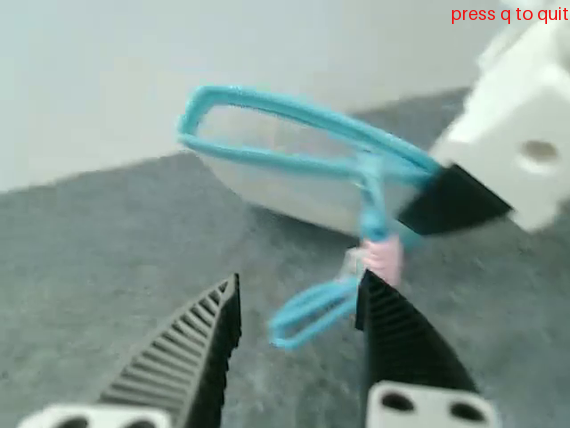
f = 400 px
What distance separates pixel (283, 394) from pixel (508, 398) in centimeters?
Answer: 12.4
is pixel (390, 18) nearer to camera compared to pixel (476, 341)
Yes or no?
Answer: no
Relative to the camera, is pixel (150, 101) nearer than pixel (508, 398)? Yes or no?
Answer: no
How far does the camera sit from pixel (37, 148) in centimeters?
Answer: 41.1
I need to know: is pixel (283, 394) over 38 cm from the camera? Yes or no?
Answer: no
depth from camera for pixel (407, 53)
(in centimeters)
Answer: 45.2
